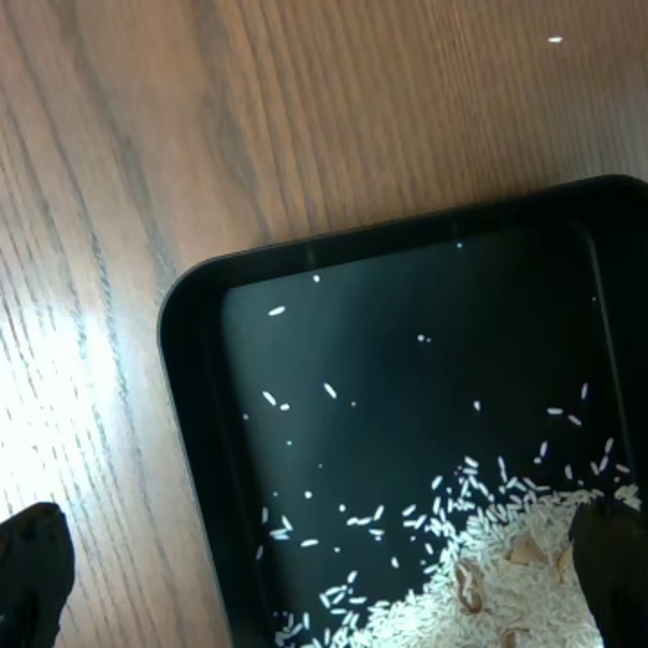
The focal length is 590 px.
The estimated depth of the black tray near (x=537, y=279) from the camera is 25 centimeters.
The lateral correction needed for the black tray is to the right.
